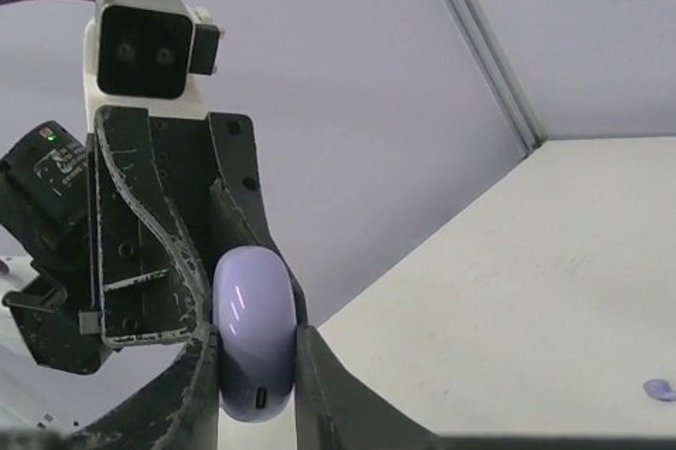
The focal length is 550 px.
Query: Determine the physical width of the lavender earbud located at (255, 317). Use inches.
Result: approximately 0.7 inches
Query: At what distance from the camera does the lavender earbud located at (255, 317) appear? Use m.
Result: approximately 0.138 metres
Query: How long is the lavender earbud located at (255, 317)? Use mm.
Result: approximately 47 millimetres
